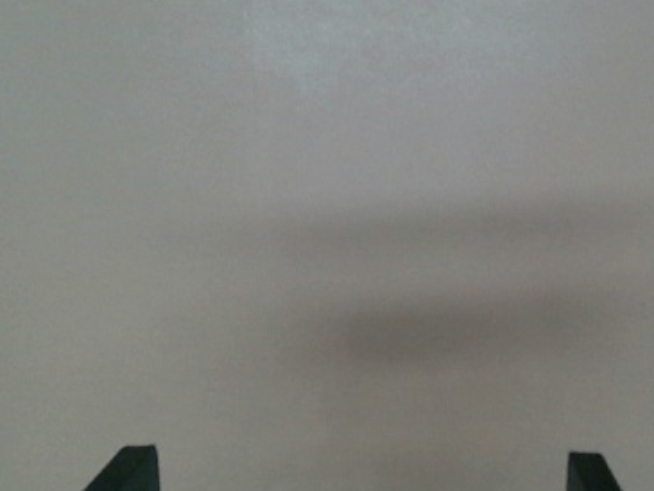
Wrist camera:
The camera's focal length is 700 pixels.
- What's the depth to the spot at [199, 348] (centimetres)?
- Approximately 57.9 cm.
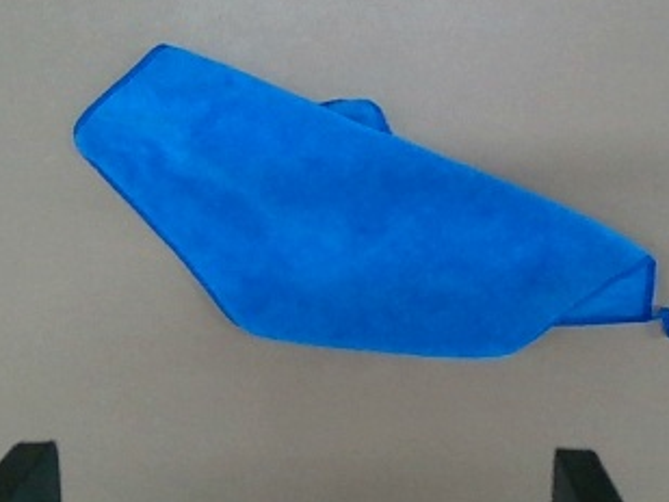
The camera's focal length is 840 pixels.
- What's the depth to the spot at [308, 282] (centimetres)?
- Approximately 54.8 cm.
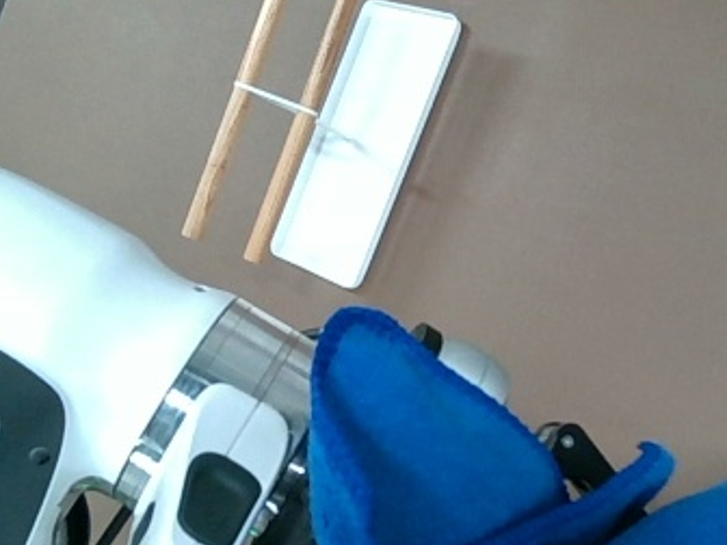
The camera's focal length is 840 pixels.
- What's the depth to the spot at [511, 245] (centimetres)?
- Approximately 63.2 cm.
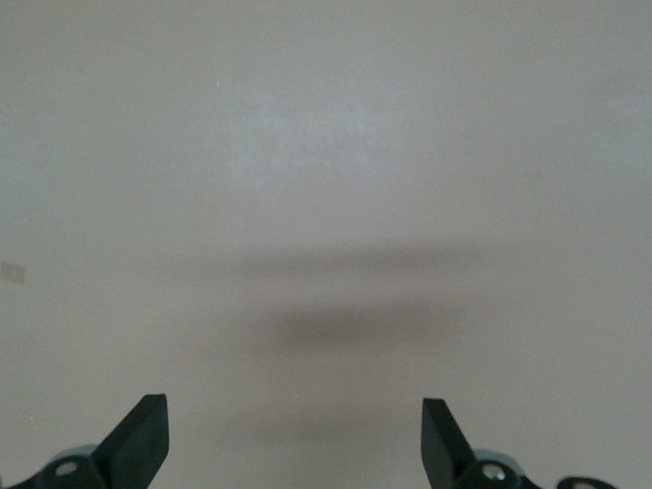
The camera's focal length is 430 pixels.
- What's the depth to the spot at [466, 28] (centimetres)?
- Approximately 49.0 cm.
